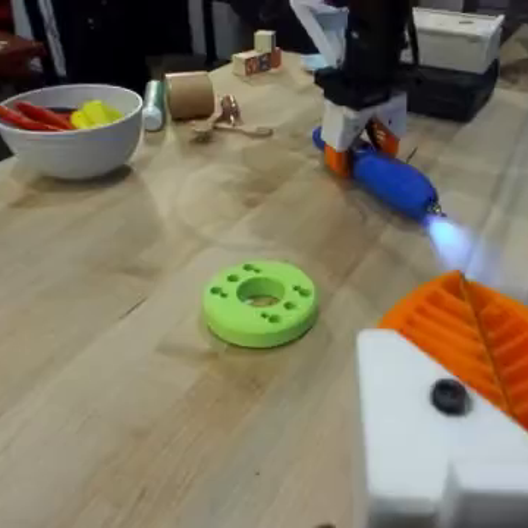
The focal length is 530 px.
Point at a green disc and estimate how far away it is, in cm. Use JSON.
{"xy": [258, 298], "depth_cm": 43.5}
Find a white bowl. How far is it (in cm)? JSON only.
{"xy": [79, 154], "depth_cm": 54.8}
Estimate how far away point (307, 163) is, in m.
0.65
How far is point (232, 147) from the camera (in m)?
0.68
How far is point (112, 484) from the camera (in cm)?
30.4
